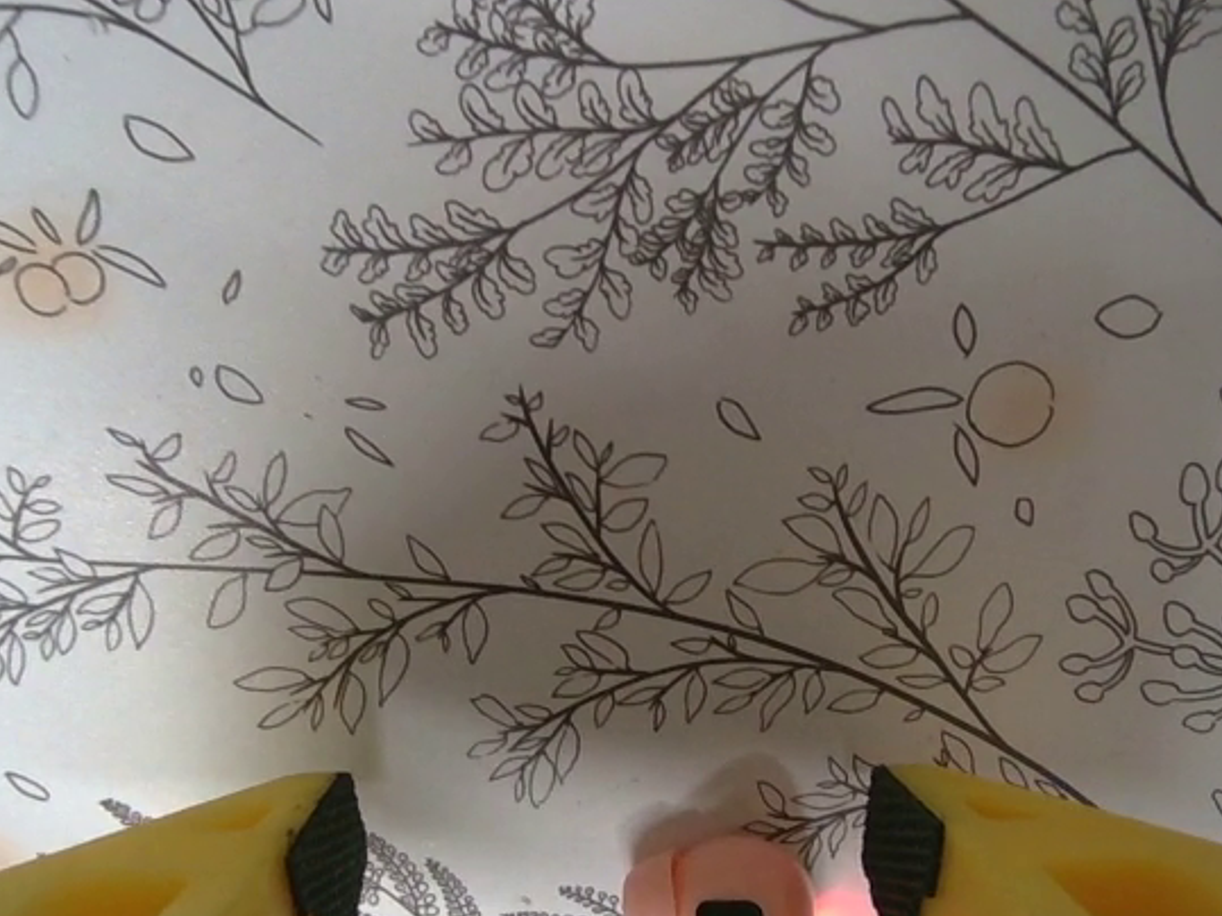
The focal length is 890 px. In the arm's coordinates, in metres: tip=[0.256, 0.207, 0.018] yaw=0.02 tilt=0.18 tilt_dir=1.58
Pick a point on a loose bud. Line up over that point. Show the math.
Loose bud: pixel (717, 912)
Going straight down, the gripper lands at: (615, 767)
Gap right in the image ≈ 0.011 m
Gap up in the image ≈ -0.013 m
Image right, in the arm's axes = (cos(yaw), sin(yaw)) = (cos(0.02), sin(0.02)) = (1.000, 0.020)
Image up, in the arm's axes = (-sin(yaw), cos(yaw)) = (-0.020, 1.000)
Move = gap right × image right + gap up × image up = 0.011 × (1.000, 0.020) + (-0.013) × (-0.020, 1.000) = (0.011, -0.013) m
New position = tip + move = (0.256, 0.207) + (0.011, -0.013) = (0.267, 0.194) m
Length of the move = √(0.011² + (-0.013)²) = 0.017 m
Lined up to begin with (within 0.02 m)? 0.017 < 0.02, so yes
